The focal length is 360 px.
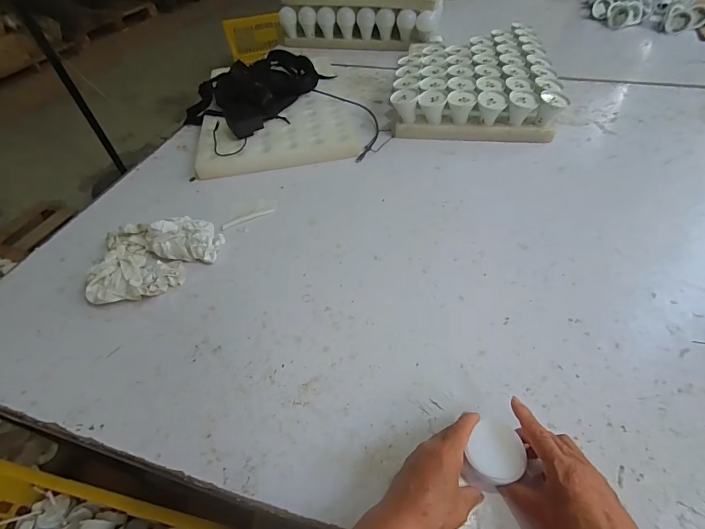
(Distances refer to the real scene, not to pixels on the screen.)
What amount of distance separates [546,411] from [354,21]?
134.8 cm

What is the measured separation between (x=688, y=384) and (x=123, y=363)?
768 millimetres

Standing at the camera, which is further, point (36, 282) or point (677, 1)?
point (677, 1)

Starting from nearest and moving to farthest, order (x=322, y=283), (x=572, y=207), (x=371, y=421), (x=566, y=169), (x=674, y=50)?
(x=371, y=421)
(x=322, y=283)
(x=572, y=207)
(x=566, y=169)
(x=674, y=50)

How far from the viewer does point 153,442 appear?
1.488ft

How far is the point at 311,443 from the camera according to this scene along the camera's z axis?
442 millimetres

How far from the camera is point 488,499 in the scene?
393 mm

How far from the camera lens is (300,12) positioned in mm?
1288

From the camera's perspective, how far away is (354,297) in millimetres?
590

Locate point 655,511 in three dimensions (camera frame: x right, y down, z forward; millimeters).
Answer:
(318, 259, 380)

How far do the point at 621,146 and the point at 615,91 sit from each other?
30.0 cm

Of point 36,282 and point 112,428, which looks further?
point 36,282

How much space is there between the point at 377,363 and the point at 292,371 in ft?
0.39

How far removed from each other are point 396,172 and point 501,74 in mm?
390

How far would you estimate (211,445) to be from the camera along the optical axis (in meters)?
0.45

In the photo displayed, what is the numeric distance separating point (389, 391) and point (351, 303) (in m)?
0.15

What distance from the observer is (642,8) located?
1.30 meters

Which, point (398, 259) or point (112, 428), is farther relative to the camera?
point (398, 259)

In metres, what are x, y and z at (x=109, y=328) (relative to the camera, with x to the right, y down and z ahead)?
(-0.381, 0.100, 0.570)

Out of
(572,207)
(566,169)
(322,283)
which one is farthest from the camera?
(566,169)

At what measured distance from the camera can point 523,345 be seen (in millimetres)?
515

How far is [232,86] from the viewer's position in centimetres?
99.4

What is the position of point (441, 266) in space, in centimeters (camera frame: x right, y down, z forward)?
(15.2, 0.3, 61.9)
